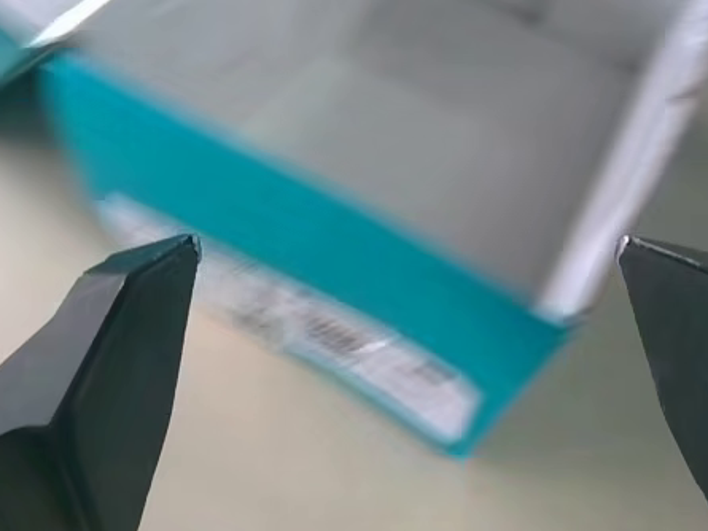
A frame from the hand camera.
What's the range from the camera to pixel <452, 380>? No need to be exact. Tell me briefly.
It's roughly 16 cm from the lens.
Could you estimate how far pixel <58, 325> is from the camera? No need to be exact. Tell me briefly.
Its depth is about 7 cm.
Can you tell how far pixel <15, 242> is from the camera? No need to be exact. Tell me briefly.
Roughly 20 cm from the viewpoint.
